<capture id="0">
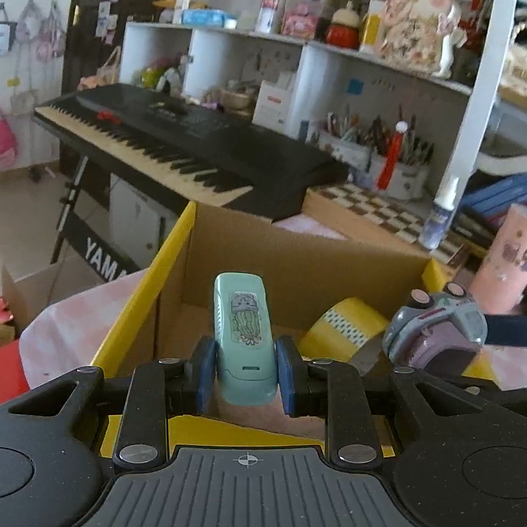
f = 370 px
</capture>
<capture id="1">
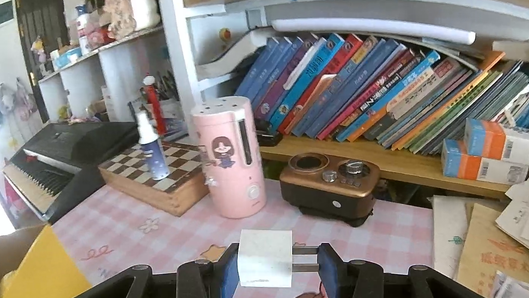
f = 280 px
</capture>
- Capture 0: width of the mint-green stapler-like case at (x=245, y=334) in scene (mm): 22
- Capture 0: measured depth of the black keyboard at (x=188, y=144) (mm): 767
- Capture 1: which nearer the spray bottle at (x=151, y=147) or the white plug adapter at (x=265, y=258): white plug adapter
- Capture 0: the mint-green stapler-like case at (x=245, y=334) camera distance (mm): 139
